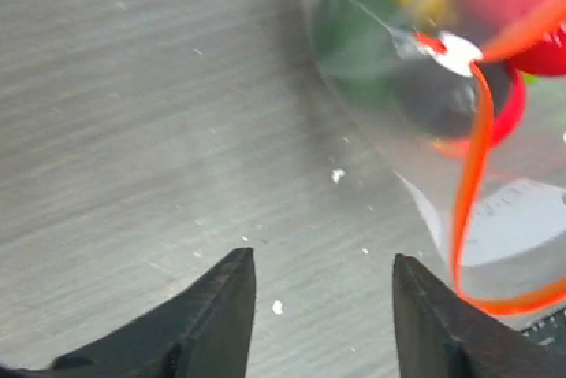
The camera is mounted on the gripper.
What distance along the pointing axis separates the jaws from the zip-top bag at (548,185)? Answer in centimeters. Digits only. 23.4
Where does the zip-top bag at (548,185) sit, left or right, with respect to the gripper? right
